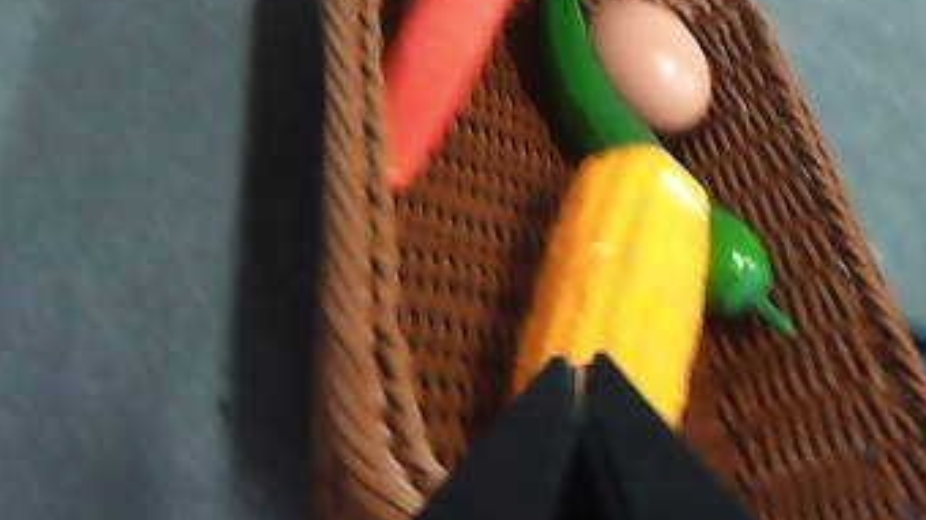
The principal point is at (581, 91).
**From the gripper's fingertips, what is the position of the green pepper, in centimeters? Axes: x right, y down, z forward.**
(4.9, 2.7, 26.9)

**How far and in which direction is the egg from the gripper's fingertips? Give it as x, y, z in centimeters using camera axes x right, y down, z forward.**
(2.5, -4.0, 33.5)

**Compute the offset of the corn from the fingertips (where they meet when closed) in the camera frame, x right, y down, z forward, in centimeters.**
(0.8, 1.8, 20.6)

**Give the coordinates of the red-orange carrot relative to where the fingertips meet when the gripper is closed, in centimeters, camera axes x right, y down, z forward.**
(-3.7, -5.4, 26.1)

